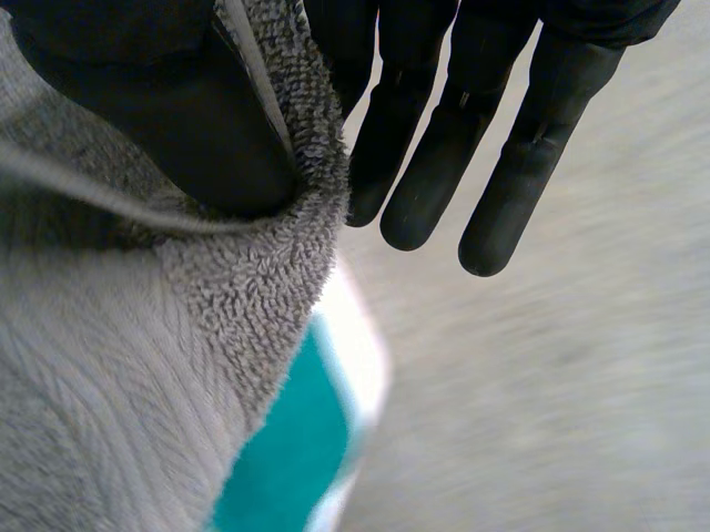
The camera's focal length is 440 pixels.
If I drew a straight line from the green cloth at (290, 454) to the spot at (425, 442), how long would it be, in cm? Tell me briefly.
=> roughly 47.4 cm
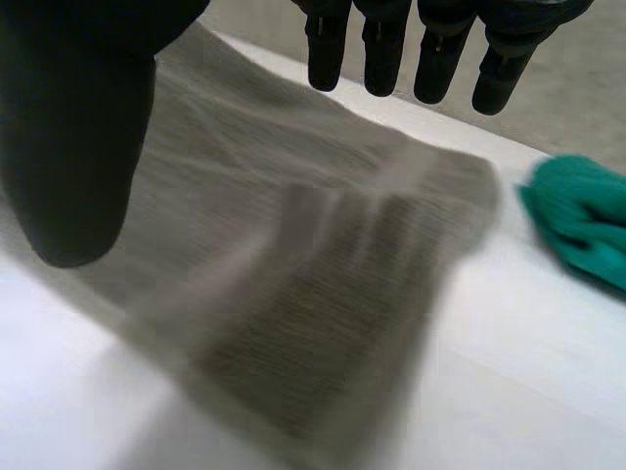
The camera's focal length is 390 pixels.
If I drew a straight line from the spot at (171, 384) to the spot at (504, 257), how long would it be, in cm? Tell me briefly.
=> roughly 23.5 cm
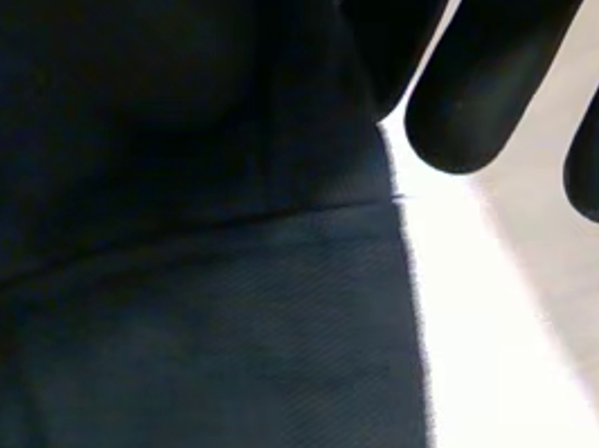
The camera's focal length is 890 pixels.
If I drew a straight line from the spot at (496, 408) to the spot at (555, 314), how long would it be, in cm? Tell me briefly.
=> roughly 14.6 cm
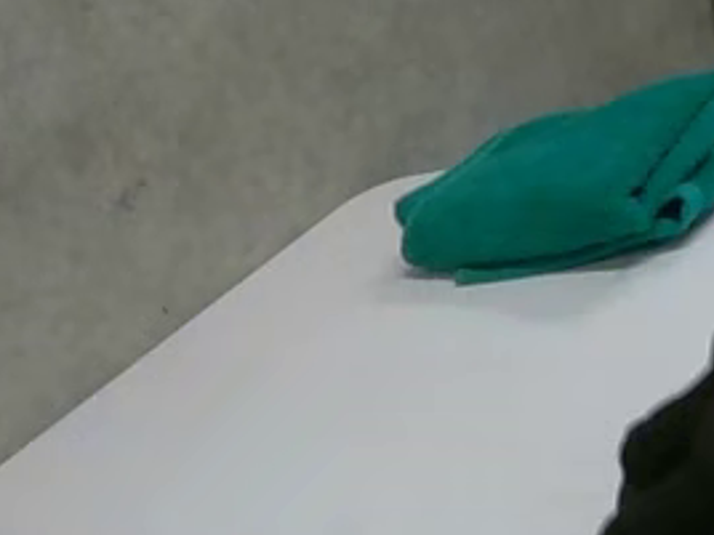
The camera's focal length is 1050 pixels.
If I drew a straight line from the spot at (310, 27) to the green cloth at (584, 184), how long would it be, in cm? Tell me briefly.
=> roughly 47.2 cm
